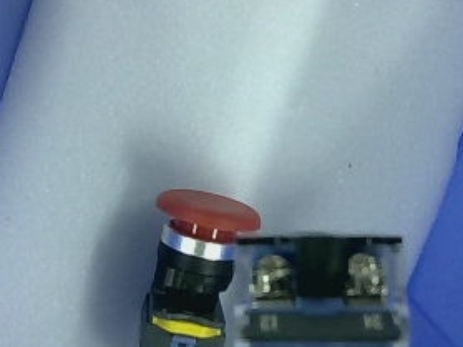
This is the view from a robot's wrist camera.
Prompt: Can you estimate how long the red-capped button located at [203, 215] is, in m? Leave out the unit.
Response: 0.037

